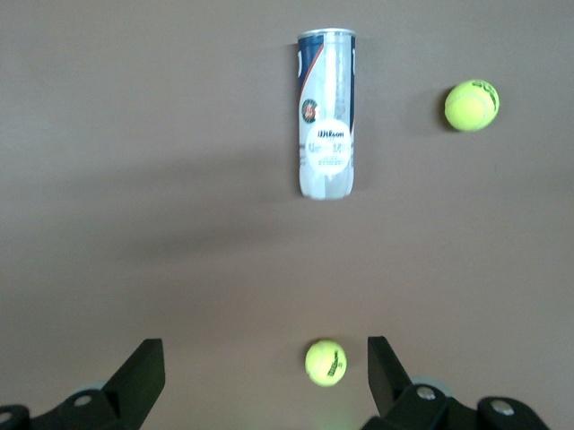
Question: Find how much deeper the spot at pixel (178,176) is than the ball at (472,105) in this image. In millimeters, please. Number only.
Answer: 69

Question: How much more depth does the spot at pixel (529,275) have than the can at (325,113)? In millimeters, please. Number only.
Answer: 141

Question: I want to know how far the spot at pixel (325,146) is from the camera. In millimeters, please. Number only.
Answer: 449

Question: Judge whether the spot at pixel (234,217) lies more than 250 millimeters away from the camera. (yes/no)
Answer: yes

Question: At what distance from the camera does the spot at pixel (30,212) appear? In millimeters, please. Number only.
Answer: 531

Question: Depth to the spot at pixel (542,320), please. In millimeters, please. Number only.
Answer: 607

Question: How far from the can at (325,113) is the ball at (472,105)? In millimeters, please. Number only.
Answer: 196

